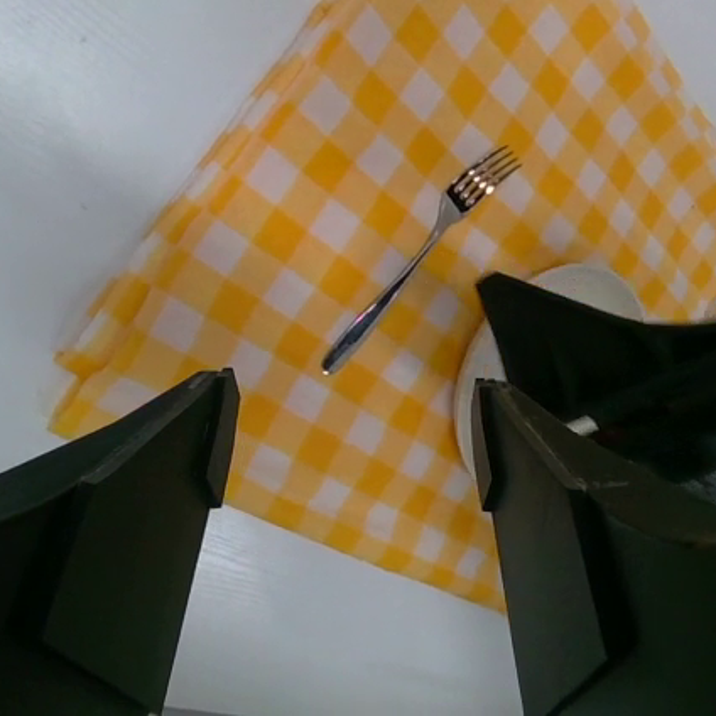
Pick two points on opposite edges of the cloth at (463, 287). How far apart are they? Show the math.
Physical size ≈ 44.1 cm
Edge pixels: (284, 526), (650, 38)
Size in the image = √((650 − 284)² + (526 − 38)²) = 610 px
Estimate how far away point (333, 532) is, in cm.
45.2
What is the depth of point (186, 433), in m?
0.123
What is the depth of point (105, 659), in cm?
8.8
